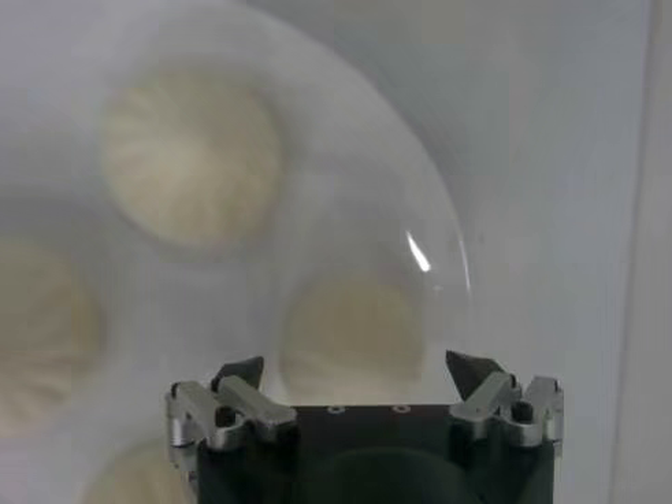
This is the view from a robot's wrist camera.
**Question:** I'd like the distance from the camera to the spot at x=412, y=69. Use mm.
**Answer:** 274 millimeters

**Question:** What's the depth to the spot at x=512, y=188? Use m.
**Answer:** 0.303 meters

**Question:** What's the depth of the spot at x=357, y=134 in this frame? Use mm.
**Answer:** 237 millimeters

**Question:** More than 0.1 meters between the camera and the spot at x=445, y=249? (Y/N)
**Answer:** Y

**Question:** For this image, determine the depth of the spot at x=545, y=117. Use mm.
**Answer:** 315 millimeters

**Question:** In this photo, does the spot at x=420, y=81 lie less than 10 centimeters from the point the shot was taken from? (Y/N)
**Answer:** N

